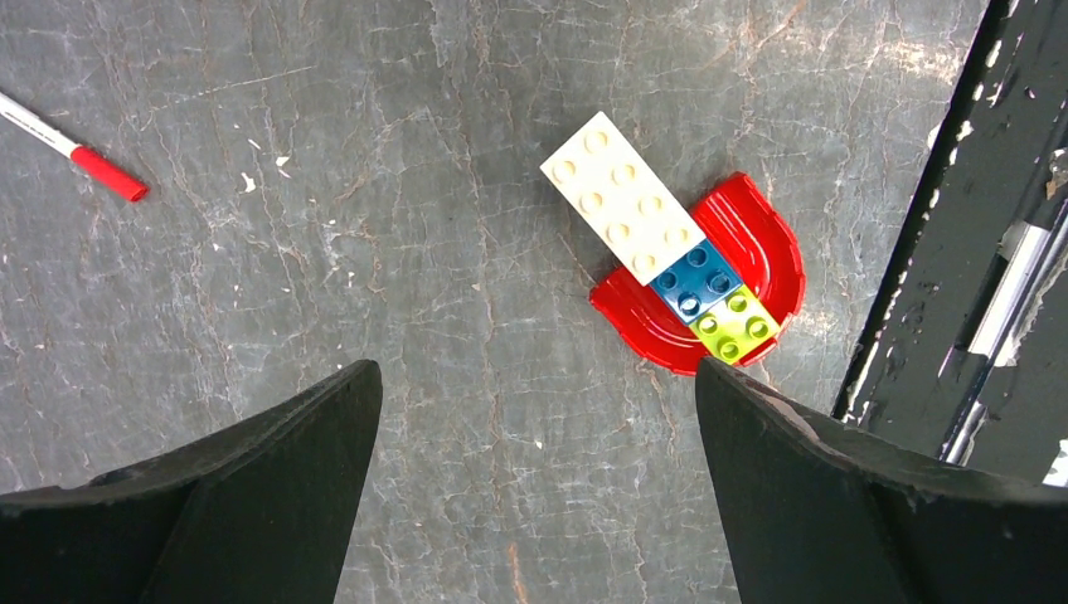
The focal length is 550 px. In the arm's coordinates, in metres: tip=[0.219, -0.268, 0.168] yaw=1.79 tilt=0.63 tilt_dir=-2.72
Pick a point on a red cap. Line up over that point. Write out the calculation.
Red cap: pixel (95, 164)
Going straight down, the gripper lands at: (578, 261)
Error right in the image: about -0.274 m
Error up in the image: about 0.055 m
Image right, in the arm's axes = (cos(yaw), sin(yaw)) = (cos(1.79), sin(1.79)) = (-0.217, 0.976)
Image up, in the arm's axes = (-sin(yaw), cos(yaw)) = (-0.976, -0.217)
Move = error right * image right + error up * image up = -0.274 * (-0.217, 0.976) + 0.055 * (-0.976, -0.217) = (0.006, -0.279) m
Goal = tip + move = (0.219, -0.268) + (0.006, -0.279) = (0.225, -0.547) m
Length of the move = sqrt(0.006^2 + (-0.279)^2) = 0.279 m
Lined up before the move (within 0.02 m)? 0.279 >= 0.02, so no
